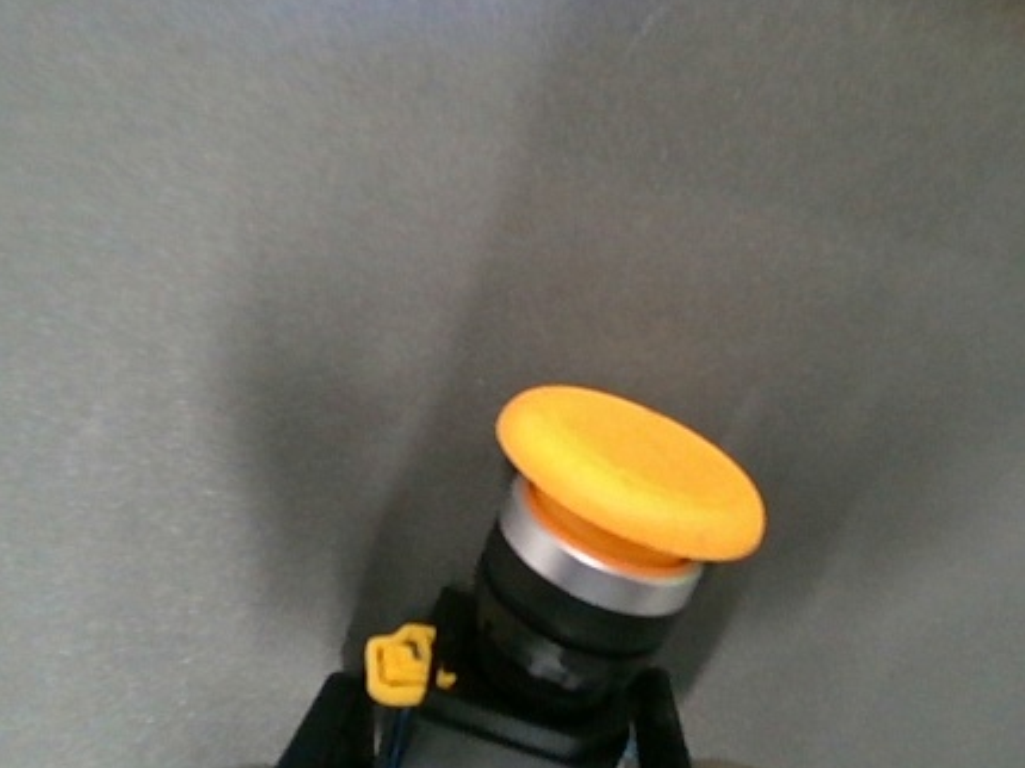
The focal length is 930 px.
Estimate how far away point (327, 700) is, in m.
0.147
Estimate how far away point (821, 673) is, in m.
0.166
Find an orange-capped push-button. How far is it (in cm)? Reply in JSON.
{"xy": [630, 482], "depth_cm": 12.1}
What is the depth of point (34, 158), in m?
0.128
